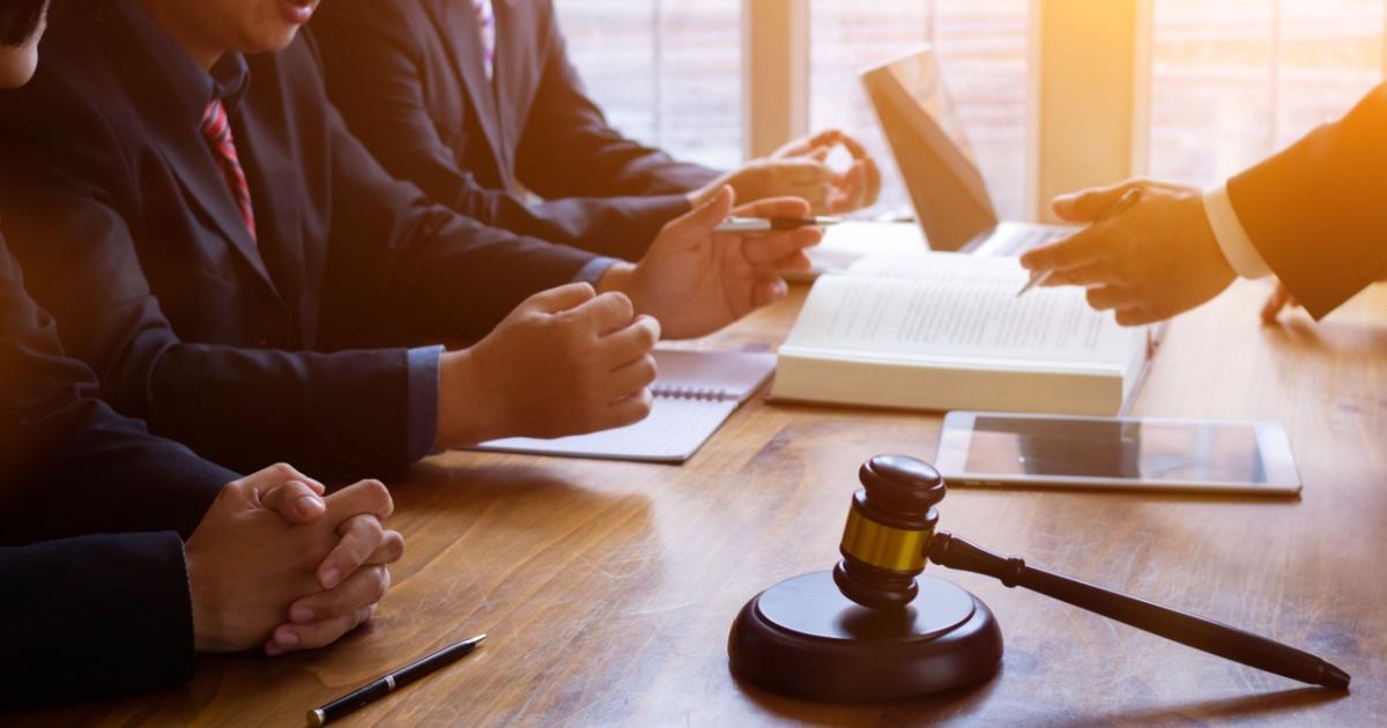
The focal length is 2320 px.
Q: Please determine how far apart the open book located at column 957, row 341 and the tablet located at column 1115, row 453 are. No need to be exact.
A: 0.2 meters.
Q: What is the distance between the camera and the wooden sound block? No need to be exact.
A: 1.0 meters.
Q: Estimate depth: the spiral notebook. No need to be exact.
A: 1.3 meters.
